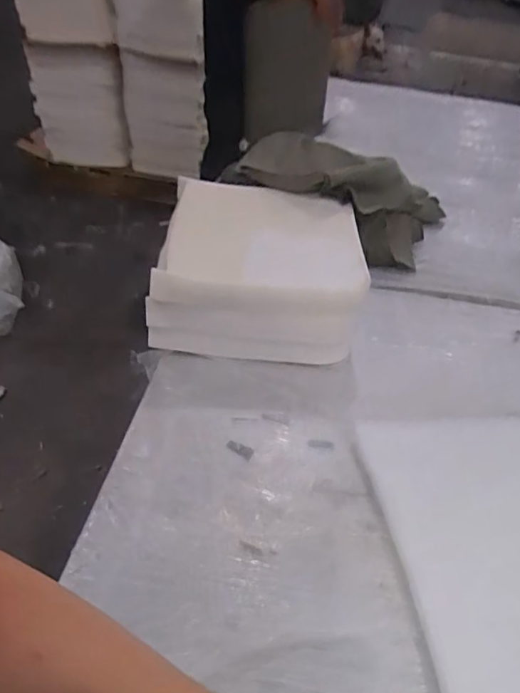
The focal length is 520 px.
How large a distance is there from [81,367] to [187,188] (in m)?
1.036

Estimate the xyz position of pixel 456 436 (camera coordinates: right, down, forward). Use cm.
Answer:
(34.4, 16.4, 89.6)

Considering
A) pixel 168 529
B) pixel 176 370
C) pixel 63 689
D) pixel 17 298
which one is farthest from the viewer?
pixel 17 298

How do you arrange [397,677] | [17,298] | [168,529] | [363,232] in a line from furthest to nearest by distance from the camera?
1. [17,298]
2. [363,232]
3. [168,529]
4. [397,677]

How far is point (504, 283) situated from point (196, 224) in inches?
32.22

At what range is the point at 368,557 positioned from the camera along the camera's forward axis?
2.422 ft

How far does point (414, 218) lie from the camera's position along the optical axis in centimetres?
158.1

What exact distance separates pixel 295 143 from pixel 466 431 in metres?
0.847

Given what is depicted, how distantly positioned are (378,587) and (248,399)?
442 mm

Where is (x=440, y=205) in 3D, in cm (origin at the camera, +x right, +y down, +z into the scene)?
(56.4, -40.5, 178.2)

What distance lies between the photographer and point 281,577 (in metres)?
0.696

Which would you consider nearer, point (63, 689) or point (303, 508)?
point (63, 689)

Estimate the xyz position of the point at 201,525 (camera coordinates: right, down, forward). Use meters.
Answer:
(-0.092, 0.282, 0.760)

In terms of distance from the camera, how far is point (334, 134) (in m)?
2.405

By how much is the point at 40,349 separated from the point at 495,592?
6.280 feet

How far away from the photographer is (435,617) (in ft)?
2.073

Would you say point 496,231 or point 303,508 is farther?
point 496,231

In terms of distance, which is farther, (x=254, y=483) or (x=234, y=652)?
(x=254, y=483)

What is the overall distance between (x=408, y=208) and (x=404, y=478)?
92.5cm

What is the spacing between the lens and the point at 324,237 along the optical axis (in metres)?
1.162

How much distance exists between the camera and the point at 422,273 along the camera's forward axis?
57.19 inches

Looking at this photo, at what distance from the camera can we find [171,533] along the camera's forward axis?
745mm

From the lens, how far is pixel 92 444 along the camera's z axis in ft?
5.324
